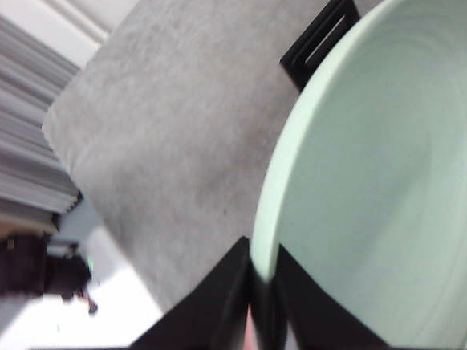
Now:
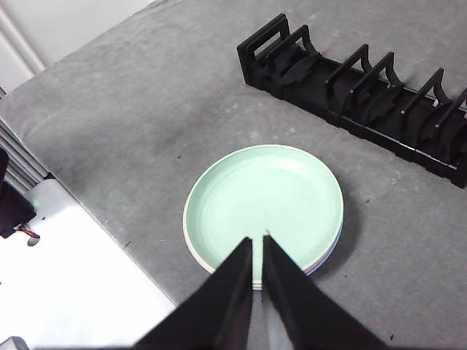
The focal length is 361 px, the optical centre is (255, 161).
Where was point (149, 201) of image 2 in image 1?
[197, 274]
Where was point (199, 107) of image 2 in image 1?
[243, 133]
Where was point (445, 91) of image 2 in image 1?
out of view
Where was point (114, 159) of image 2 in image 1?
[157, 209]
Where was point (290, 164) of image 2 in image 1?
hidden
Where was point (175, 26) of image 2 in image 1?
out of view
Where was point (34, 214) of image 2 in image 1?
[90, 276]
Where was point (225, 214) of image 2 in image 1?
hidden
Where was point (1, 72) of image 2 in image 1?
[55, 40]
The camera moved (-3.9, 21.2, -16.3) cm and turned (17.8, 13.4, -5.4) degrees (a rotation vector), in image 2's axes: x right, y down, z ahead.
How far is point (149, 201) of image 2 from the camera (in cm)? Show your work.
In image 1: (197, 274)
Lens distortion: small
Corrected for the turn = (197, 274) rotated by (-17.8, -13.4, 5.4) degrees = (66, 419)
Parallax in y = 419 - 201 = 218 px
Pixels from centre = 419 - 161 = 258 px
Depth = (focal length · move down - pixels from centre · move ahead) / parallax = (361 · 21.2 - 258 · (-16.3)) / 218 = (7653.2 - (-4205.4)) / 218 = 11858.6 / 218 = 54.4 cm
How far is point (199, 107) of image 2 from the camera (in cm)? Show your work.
In image 1: (243, 133)
Lens distortion: small
Corrected for the turn = (243, 133) rotated by (-17.8, -13.4, 5.4) degrees = (152, 243)
Parallax in y = 243 - 107 = 136 px
Pixels from centre = 243 - 161 = 82 px
Depth = (focal length · move down - pixels from centre · move ahead) / parallax = (361 · 21.2 - 82 · (-16.3)) / 136 = (7653.2 - (-1336.6)) / 136 = 8989.8 / 136 = 66.1 cm
